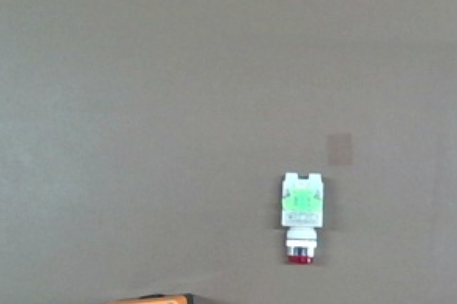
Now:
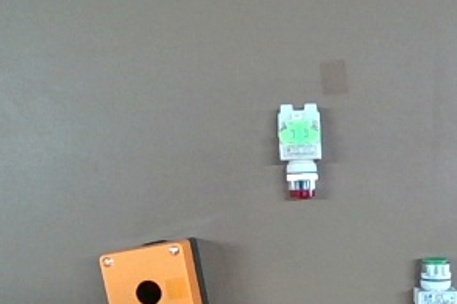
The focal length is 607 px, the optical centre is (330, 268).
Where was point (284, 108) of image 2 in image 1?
[289, 176]
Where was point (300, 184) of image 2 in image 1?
[299, 251]
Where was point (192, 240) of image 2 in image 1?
[189, 297]
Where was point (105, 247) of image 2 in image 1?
[102, 296]
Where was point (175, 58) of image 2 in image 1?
[188, 120]
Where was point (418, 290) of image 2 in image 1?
out of view
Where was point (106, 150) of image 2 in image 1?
[113, 203]
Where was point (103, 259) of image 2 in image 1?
out of view
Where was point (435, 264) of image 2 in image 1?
out of view
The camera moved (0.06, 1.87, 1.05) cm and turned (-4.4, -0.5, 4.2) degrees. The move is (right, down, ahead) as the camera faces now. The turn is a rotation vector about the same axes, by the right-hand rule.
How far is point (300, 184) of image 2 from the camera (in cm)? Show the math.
Same point in image 1: (299, 251)
Lens distortion: small
Corrected for the turn = (299, 251) rotated by (4.4, 0.5, -4.2) degrees = (301, 206)
Shift in y = 206 - 184 = 22 px
Pixels from centre = 206 - 268 = -62 px
Depth = (focal length × move down - pixels from centre × move ahead) / shift = (607 × 1.87 - (-62) × 1.05) / 22 = (1135.09 - (-65.1)) / 22 = 1200.19 / 22 = 54.6 cm
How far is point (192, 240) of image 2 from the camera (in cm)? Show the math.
Same point in image 1: (189, 297)
Lens distortion: small
Corrected for the turn = (189, 297) rotated by (4.4, 0.5, -4.2) degrees = (196, 260)
Shift in y = 260 - 240 = 20 px
Pixels from centre = 260 - 268 = -8 px
Depth = (focal length × move down - pixels from centre × move ahead) / shift = (607 × 1.87 - (-8) × 1.05) / 20 = (1135.09 - (-8.4)) / 20 = 1143.49 / 20 = 57.2 cm
